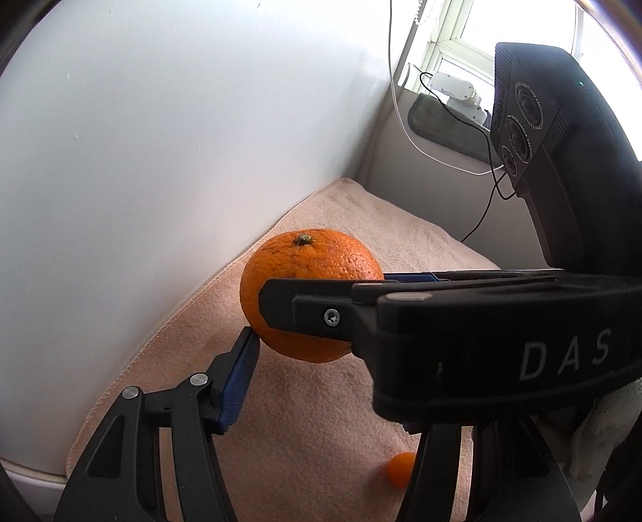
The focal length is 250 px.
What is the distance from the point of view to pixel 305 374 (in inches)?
5.55

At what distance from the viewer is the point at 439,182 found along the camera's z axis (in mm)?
427

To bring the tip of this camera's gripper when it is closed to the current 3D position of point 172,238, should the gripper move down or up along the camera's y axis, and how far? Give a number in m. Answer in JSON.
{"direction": "up", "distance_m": 0.049}

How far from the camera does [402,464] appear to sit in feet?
0.314

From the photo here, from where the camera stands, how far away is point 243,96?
0.324ft

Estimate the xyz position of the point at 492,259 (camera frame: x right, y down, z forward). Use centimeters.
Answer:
(38.9, -1.7, 44.4)

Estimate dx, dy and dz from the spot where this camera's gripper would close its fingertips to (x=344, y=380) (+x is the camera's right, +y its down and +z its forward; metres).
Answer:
(0.018, 0.037, 0.013)

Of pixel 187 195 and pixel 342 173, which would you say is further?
pixel 342 173

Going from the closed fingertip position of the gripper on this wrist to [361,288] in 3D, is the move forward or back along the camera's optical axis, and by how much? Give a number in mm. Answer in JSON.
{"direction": "back", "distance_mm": 63}

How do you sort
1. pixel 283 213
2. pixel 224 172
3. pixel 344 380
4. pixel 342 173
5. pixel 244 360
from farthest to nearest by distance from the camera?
1. pixel 342 173
2. pixel 283 213
3. pixel 344 380
4. pixel 224 172
5. pixel 244 360

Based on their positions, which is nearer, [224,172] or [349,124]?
[224,172]

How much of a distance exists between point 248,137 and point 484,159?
17.64 inches

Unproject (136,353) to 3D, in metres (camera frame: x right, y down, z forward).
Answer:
(-0.103, 0.050, 0.108)

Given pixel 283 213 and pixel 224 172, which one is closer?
pixel 224 172

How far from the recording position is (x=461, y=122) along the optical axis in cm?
33.3

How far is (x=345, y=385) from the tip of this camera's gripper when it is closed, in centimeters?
4.5

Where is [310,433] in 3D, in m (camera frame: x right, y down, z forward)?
(-0.003, 0.091, 0.113)

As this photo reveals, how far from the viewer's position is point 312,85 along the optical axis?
5.86 inches

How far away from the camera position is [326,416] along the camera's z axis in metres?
0.123

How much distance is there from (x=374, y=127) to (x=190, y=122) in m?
0.441

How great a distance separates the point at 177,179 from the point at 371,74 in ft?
0.960

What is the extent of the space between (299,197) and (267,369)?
182 mm

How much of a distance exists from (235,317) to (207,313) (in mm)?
19

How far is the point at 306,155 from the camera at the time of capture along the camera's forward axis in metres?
0.215

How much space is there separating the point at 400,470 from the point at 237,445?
0.288 feet

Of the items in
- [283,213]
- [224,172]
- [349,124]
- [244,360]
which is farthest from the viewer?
[349,124]

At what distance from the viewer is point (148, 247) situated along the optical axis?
0.095 meters
